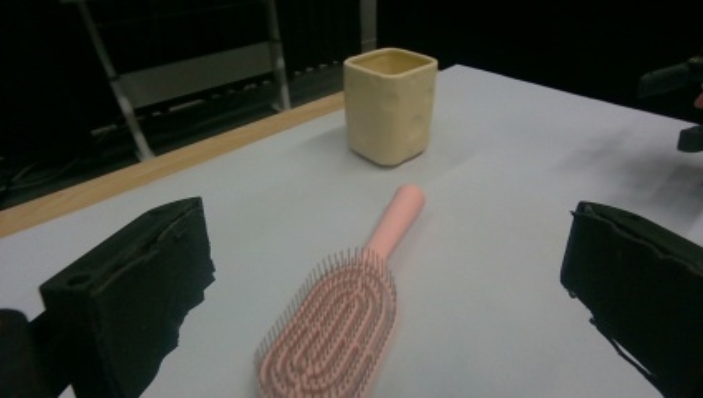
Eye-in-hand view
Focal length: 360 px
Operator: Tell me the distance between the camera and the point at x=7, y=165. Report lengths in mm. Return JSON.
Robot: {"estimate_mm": 1526}
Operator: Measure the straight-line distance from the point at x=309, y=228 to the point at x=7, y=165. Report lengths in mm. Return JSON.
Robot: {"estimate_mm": 1860}
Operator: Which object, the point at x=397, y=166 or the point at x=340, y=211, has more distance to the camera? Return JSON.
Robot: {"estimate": "point at x=397, y=166"}
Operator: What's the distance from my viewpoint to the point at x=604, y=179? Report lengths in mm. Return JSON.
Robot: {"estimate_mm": 395}
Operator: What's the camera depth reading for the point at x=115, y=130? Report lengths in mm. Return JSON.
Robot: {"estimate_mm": 1854}
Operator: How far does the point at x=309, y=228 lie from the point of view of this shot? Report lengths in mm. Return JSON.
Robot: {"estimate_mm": 347}
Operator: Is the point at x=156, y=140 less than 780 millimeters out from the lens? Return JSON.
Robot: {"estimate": false}
